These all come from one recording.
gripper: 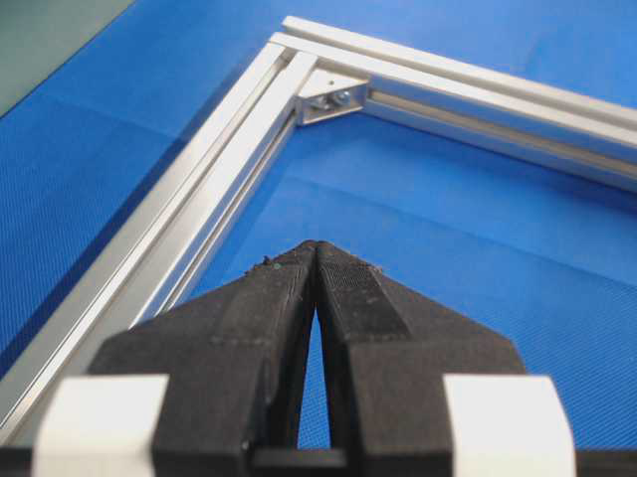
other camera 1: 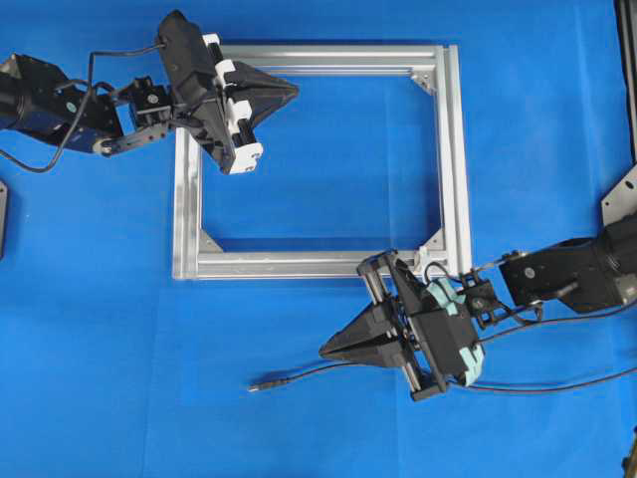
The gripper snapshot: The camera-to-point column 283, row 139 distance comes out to 32.5 centimeters.
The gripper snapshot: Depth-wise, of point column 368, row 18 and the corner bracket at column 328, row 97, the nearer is the corner bracket at column 328, row 97.
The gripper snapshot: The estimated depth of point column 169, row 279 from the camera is 23.9 centimeters.
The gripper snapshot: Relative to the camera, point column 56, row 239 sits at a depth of 27.9 centimeters.
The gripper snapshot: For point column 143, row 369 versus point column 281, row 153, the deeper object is point column 281, row 153.
